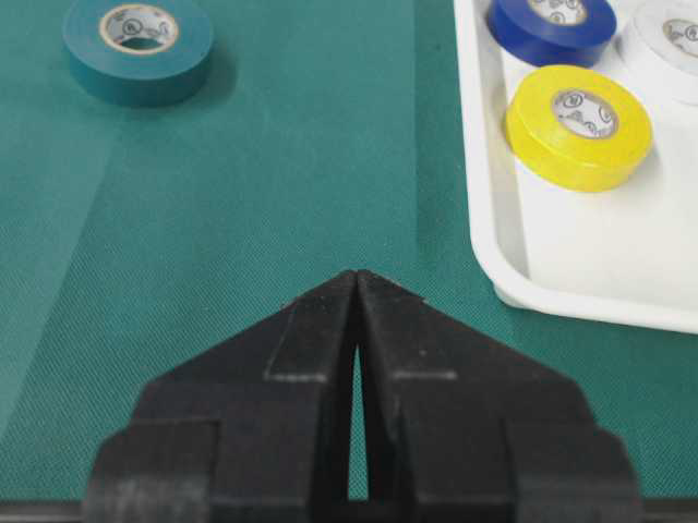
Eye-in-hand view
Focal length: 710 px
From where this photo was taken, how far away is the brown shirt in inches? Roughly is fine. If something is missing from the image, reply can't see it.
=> can't see it
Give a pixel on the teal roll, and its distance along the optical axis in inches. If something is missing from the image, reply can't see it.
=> x=87, y=53, 13 in
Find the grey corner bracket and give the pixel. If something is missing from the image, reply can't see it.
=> can't see it
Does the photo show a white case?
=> Yes
